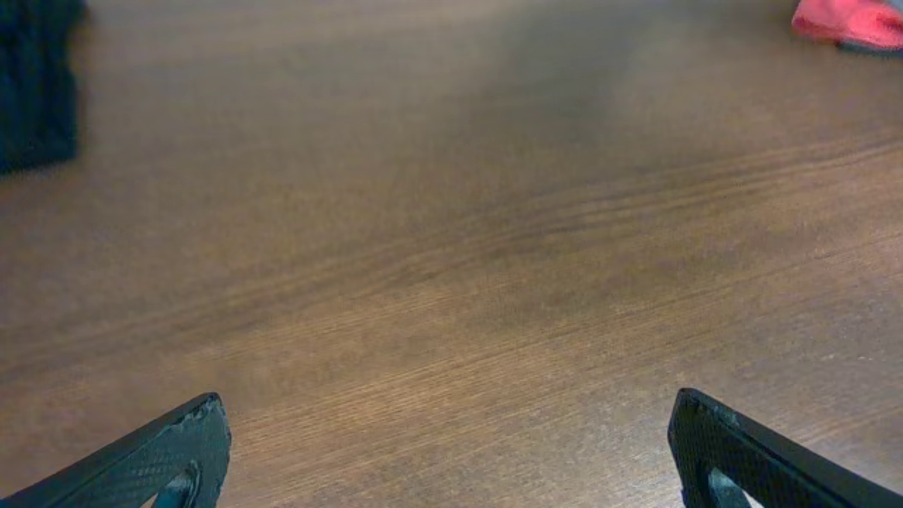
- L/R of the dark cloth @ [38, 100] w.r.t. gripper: Left.
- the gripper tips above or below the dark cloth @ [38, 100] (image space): Below.
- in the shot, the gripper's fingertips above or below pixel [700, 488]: Above.
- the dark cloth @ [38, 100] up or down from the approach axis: Up.
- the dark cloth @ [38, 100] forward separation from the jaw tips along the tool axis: 0.287 m.
